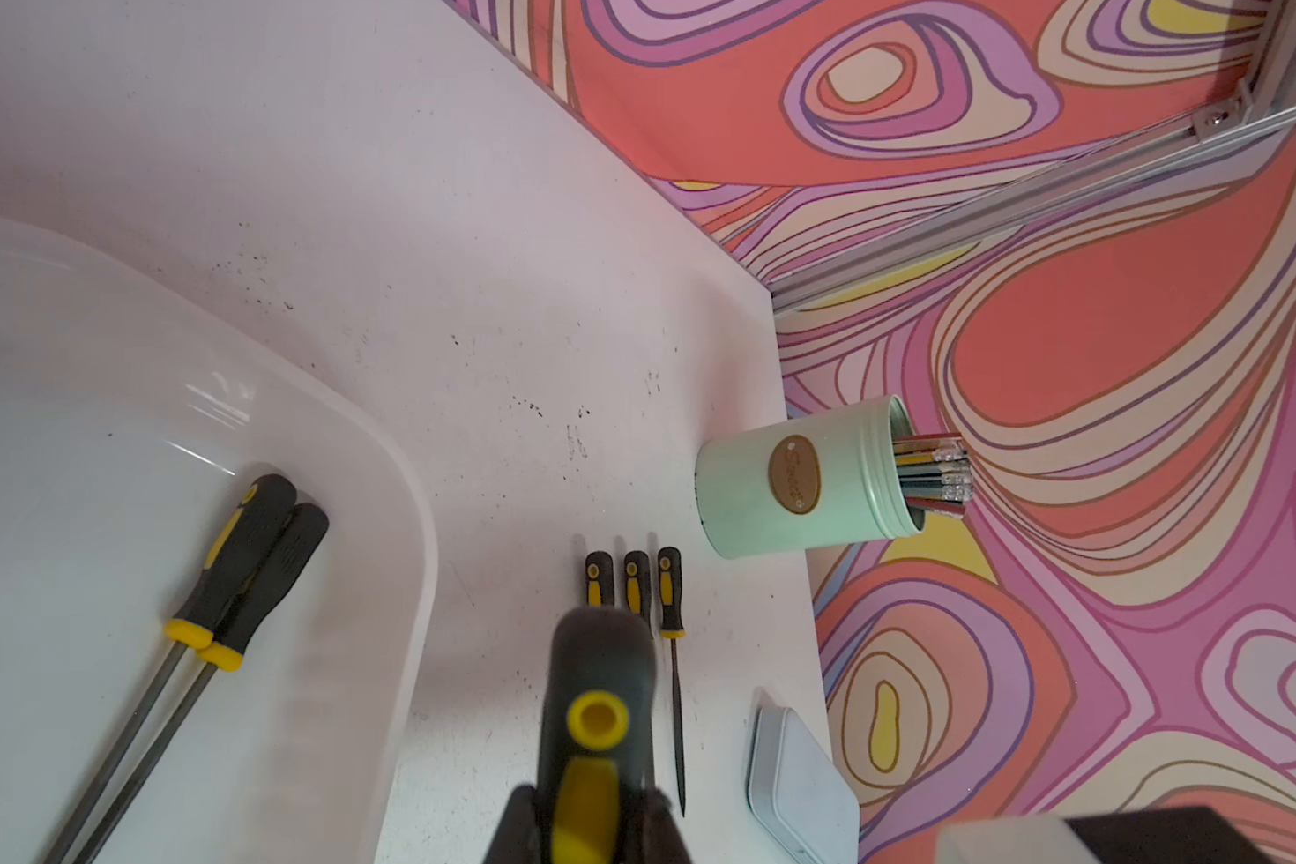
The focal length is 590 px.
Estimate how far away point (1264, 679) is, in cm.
50.4
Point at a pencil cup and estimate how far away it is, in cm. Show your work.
Position in the image: (798, 487)
Opposite edges: (695, 495), (894, 467)
Apparent size = sqrt((894 - 695)^2 + (495 - 467)^2) = 201 px
True size: about 15.3 cm
Distance from the camera = focal length * true size / apparent size = 590 * 15.3 / 201 = 44.9 cm
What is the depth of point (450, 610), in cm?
29.5
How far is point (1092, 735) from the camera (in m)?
0.568
